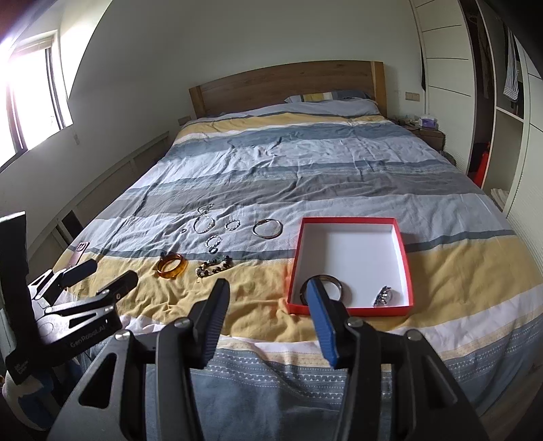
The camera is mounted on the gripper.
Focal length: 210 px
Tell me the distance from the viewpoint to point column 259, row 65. 149 centimeters
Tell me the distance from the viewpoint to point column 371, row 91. 142 centimeters
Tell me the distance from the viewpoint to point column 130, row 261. 50 centimeters
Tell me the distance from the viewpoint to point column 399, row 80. 131 centimeters
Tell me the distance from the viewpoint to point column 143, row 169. 175 centimeters
